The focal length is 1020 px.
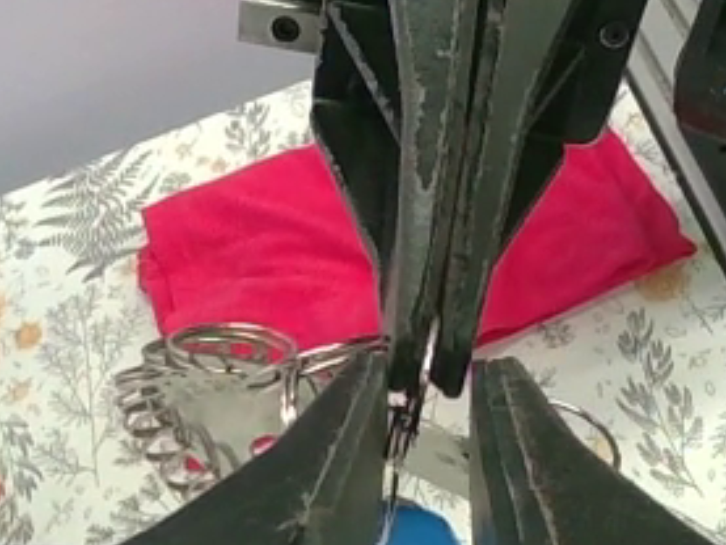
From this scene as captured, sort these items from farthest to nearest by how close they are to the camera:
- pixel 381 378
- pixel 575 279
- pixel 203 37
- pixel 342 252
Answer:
pixel 203 37 → pixel 342 252 → pixel 575 279 → pixel 381 378

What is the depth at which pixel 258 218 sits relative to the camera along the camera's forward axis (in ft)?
2.174

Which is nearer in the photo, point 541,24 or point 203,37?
point 541,24

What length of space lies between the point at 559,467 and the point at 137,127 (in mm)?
785

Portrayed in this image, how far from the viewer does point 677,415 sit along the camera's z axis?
1.667 feet

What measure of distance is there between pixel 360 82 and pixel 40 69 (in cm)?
65.1

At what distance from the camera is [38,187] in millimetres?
801

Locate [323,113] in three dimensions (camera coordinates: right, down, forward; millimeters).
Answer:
(-7, -31, 201)

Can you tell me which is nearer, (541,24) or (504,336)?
(541,24)

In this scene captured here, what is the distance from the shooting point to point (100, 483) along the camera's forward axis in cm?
61.0

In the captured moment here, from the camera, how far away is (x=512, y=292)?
1.874 feet

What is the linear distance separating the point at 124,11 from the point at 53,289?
0.694 ft

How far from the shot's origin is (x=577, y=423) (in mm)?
526

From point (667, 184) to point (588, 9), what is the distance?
0.429 metres

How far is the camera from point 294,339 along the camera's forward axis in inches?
22.73

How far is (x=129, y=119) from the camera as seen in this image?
0.836m

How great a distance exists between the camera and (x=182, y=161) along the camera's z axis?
2.497ft

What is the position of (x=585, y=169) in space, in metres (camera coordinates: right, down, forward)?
(0.135, -0.062, 0.606)

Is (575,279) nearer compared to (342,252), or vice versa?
(575,279)

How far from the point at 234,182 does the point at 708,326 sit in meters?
0.327

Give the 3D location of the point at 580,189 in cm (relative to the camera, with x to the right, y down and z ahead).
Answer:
(12.9, -4.9, 59.6)

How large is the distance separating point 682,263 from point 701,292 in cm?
2.3

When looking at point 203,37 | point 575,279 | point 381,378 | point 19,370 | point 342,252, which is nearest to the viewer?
point 381,378
